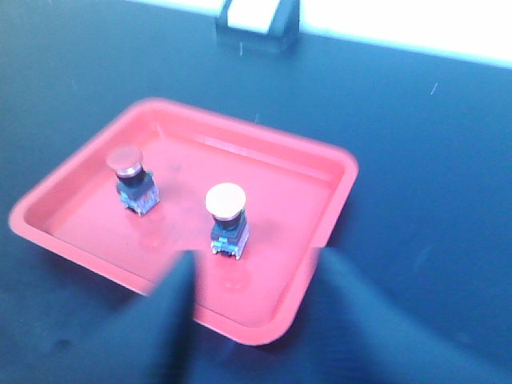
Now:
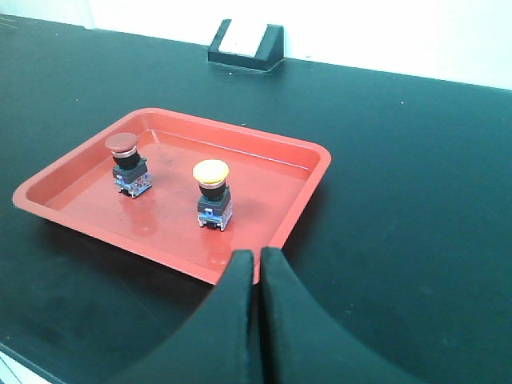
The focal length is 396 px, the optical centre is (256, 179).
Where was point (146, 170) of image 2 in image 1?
[153, 186]
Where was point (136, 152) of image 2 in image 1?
[141, 169]
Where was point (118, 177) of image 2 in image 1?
[123, 195]
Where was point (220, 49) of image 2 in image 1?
[229, 23]
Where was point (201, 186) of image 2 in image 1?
[214, 218]
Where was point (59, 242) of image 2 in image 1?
[62, 271]
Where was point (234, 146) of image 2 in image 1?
[247, 150]
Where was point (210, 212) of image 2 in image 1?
[225, 242]
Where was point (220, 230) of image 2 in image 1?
[235, 259]
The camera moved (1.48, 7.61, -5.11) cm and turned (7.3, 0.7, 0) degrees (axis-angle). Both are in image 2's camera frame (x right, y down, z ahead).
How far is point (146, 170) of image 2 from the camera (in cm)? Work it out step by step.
Same point in image 1: (153, 186)
Lens distortion: small
With the camera's turn undone = (153, 186) rotated by (-7.3, -0.7, 0) degrees = (147, 237)
Parallax in y = 237 - 170 = 67 px
Pixels from centre = 237 - 179 = 58 px
Depth = (focal length · move down - pixels from centre · move ahead) / parallax = (396 · 7.61 - 58 · (-5.11)) / 67 = (3013.56 - (-296.38)) / 67 = 3309.94 / 67 = 49.4 cm
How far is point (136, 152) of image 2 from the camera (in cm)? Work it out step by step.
Same point in image 1: (141, 169)
Lens distortion: small
With the camera's turn undone = (141, 169) rotated by (-7.3, -0.7, 0) degrees = (135, 220)
Parallax in y = 220 - 152 = 68 px
Pixels from centre = 220 - 179 = 41 px
Depth = (focal length · move down - pixels from centre · move ahead) / parallax = (396 · 7.61 - 41 · (-5.11)) / 68 = (3013.56 - (-209.51)) / 68 = 3223.07 / 68 = 47.4 cm
